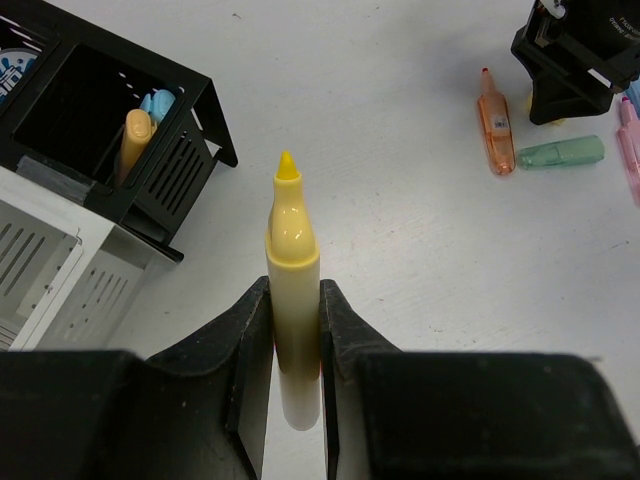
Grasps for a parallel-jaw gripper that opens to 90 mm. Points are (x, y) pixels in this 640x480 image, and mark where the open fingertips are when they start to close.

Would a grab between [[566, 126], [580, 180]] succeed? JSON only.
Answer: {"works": true}

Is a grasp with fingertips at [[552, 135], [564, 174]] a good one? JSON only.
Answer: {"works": true}

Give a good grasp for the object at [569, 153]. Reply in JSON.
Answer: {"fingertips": [[552, 134], [565, 175]]}

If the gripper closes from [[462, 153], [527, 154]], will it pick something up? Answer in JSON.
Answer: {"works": false, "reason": "blocked"}

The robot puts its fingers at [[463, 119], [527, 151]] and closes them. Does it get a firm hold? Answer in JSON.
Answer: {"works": false, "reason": "blocked"}

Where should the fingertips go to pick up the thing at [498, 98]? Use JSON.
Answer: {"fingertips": [[471, 122], [514, 121]]}

